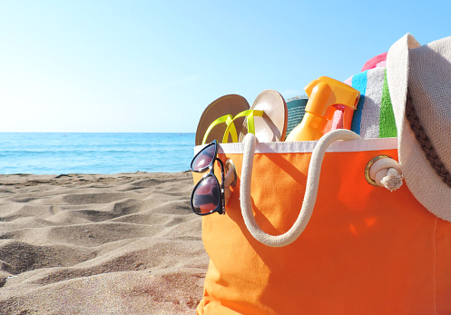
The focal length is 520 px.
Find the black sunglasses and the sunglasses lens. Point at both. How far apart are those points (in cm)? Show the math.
Black sunglasses: at (208, 182), depth ≈ 91.2 cm
Sunglasses lens: at (206, 196), depth ≈ 91.0 cm
Offset in the image plane ≈ 2.4 cm
Depth offset = 91.2 − 91.0 = 0.2 cm
Total distance = √(offset in the image plane² + depth offset²) = √(2.4² + 0.2²) = 2.4 cm
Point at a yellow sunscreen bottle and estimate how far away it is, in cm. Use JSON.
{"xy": [324, 107], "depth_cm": 92.1}
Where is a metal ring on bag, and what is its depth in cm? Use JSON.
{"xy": [369, 168], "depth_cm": 79.4}
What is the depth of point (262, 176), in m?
0.868
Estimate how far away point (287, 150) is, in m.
0.837
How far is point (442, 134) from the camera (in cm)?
77.8
